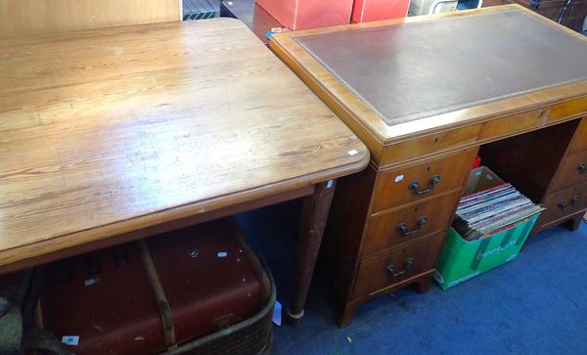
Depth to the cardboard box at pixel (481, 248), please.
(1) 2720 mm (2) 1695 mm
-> (1) 2720 mm
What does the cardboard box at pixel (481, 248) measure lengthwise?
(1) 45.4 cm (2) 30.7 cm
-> (1) 45.4 cm
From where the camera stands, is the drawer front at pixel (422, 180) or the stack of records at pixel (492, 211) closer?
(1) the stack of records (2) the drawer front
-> (2) the drawer front
